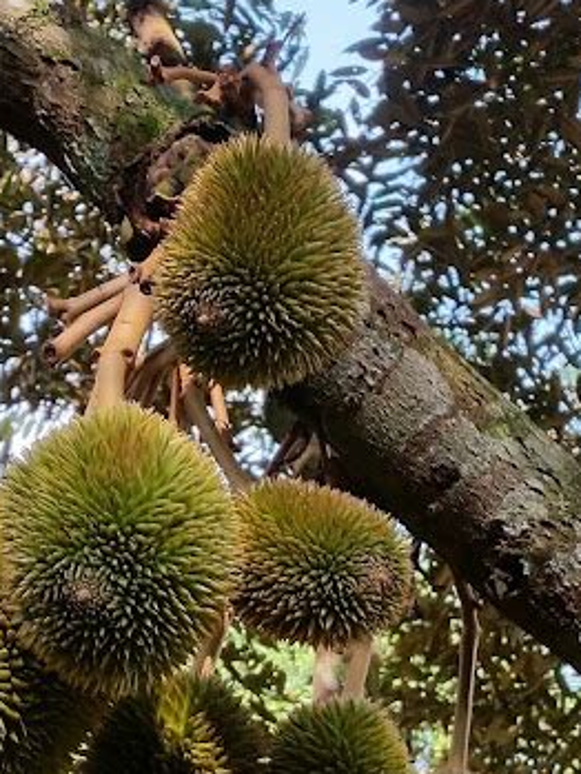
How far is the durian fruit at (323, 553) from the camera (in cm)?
124.6
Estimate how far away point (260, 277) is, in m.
1.180
